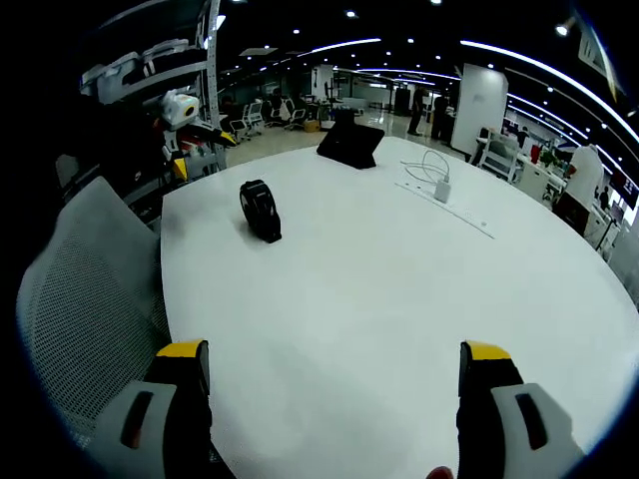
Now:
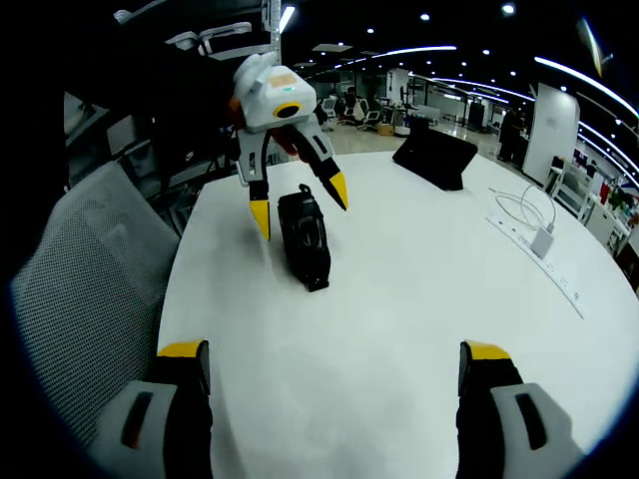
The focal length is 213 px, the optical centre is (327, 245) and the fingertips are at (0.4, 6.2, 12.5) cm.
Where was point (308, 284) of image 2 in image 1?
[267, 239]
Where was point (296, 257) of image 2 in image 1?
[258, 221]
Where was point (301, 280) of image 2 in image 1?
[262, 238]
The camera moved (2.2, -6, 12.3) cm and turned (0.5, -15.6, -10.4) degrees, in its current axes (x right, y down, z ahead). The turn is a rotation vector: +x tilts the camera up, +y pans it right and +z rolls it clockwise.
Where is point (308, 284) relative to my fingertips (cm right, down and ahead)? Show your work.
Same point in image 1: (267, 239)
Lens distortion: small
Corrected for the turn = (267, 239) rotated by (-0.5, 15.6, 10.4) degrees = (328, 236)
Disparity in y = 236 - 284 = -48 px
Pixels from centre = 236 - 245 = -9 px
Depth = (focal length * move down - pixels from centre * move ahead) / disparity = (213 * (-6) - (-9) * 12.3) / (-48) = (-1278 - (-110.7)) / (-48) = -1167.3 / (-48) = 24.3 cm
Right of the camera: about -2.3 cm
Down from the camera: about 4.6 cm
From the fingertips = (right, down, depth) - fingertips = (-2.3, 4.6, 24.3) - (0.4, 6.2, 12.5) = (-2.7, -1.6, 11.8) cm
Would the fingertips close on that exact spot? no
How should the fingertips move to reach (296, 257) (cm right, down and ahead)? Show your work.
Same point in image 1: (258, 221)
Lens distortion: too large to triangulate
Depth by eye: about 22.1 cm
Right of the camera = (x - centre x) * depth / focal length = (296 - 327) * 22.1 / 213 = -3.2 cm
Down from the camera = (y - centre y) * depth / focal length = (257 - 245) * 22.1 / 213 = 1.2 cm
From the fingertips = (right, down, depth) - fingertips = (-3.2, 1.2, 22.1) - (0.4, 6.2, 12.5) = (-3.6, -5.0, 9.6) cm
Would the fingertips close on that exact spot? no
